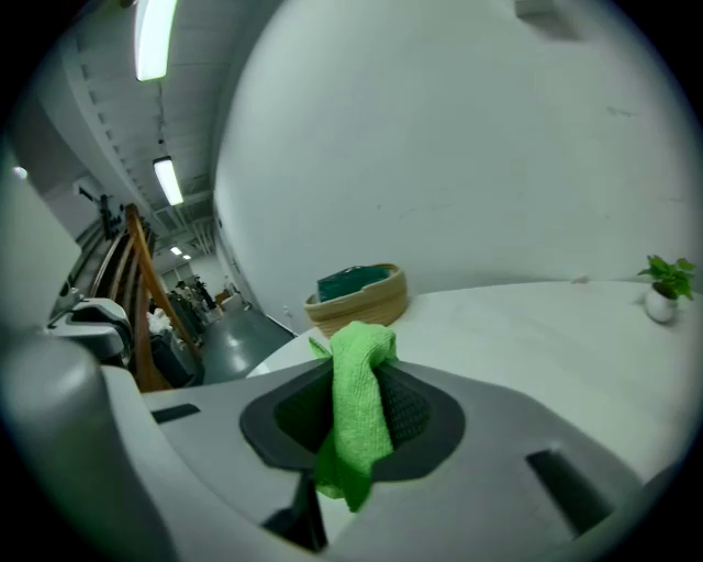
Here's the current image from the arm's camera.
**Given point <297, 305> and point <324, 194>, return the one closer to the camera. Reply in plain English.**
Measured from the camera, the closer of point <297, 305> and point <324, 194> is point <324, 194>.

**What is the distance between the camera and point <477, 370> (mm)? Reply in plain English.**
The camera is separated from point <477, 370> by 159 millimetres.

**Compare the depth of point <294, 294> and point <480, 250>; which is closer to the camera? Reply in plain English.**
For point <294, 294> versus point <480, 250>, closer to the camera is point <480, 250>.

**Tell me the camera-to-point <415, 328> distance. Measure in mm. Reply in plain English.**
The camera sees point <415, 328> at a depth of 272 millimetres.

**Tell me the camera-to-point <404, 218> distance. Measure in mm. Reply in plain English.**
The range from the camera to point <404, 218> is 393 millimetres.

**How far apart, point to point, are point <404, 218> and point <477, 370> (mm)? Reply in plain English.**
As the crow flies, point <404, 218> to point <477, 370> is 351 millimetres.

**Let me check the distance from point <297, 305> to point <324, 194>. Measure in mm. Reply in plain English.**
A string stretched from point <297, 305> to point <324, 194> would measure 892 millimetres.

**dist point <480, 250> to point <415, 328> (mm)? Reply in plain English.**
Point <480, 250> and point <415, 328> sit about 223 millimetres from each other.

